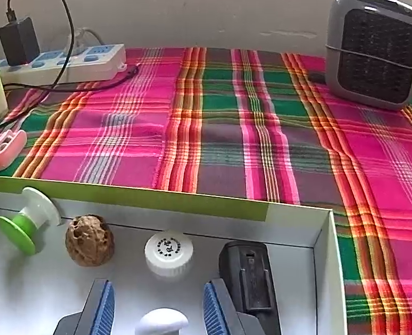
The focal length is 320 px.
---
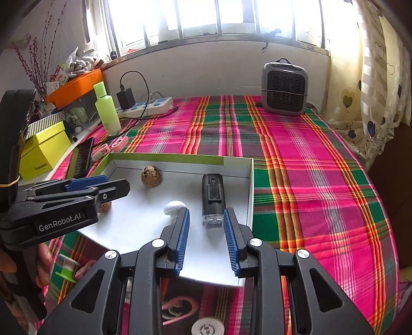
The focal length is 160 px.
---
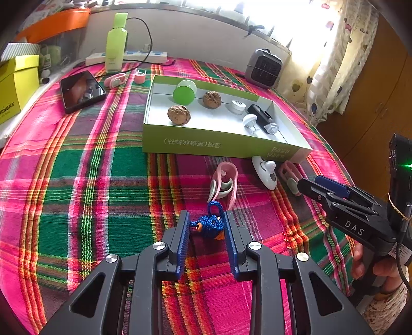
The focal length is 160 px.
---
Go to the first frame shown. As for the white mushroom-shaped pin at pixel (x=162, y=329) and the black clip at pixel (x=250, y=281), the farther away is the black clip.
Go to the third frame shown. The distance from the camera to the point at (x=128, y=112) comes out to 0.189 metres.
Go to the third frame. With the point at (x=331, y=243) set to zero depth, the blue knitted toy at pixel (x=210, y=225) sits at -0.039 metres.
